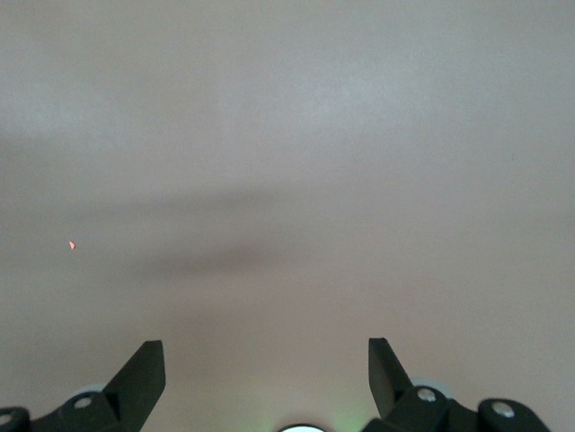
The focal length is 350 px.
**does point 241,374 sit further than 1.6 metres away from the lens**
No.

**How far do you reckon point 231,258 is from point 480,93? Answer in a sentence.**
That's roughly 0.486 metres.

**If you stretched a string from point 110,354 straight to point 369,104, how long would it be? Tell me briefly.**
About 0.646 metres.

